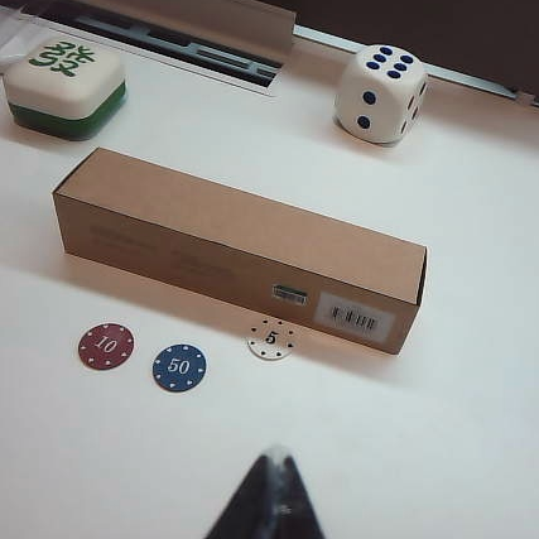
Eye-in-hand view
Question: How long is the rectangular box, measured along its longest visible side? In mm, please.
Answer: 290

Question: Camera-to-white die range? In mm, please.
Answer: 618

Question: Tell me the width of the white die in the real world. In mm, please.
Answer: 97

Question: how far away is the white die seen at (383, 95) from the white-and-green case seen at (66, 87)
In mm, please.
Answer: 315

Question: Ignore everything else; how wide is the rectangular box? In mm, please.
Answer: 90

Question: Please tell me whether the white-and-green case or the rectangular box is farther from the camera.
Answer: white-and-green case

